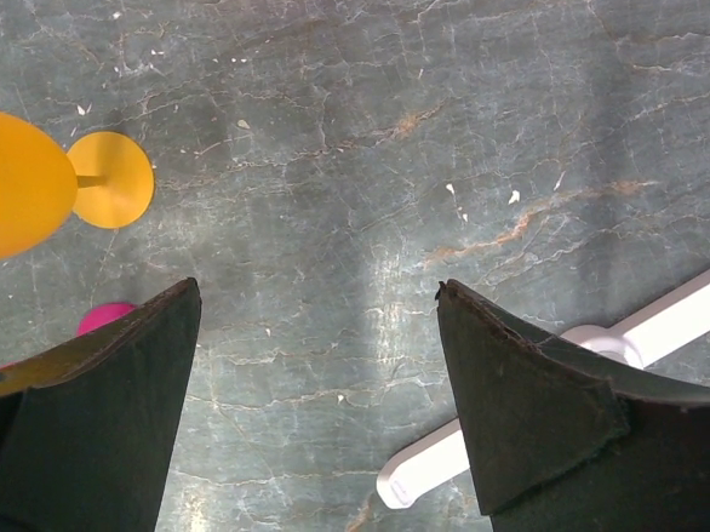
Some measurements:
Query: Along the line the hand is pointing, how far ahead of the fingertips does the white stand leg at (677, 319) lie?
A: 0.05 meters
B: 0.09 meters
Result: B
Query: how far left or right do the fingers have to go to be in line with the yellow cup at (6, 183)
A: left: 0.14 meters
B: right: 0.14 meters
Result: A
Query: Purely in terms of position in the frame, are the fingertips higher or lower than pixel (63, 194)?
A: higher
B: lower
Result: B
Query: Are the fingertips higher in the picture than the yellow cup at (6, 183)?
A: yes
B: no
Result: B
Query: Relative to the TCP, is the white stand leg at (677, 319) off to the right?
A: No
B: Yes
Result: B
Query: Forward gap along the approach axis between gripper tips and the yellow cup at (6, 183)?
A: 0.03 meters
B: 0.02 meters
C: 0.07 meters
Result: C
